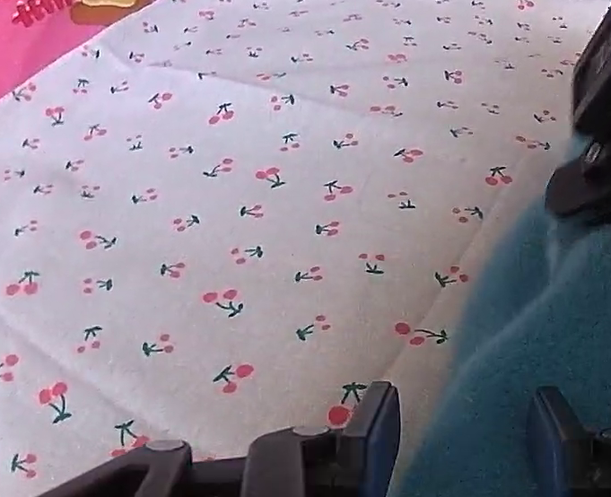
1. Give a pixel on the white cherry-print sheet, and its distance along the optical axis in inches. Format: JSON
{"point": [188, 178], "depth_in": 12.7}
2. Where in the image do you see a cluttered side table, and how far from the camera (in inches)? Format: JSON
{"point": null, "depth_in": null}
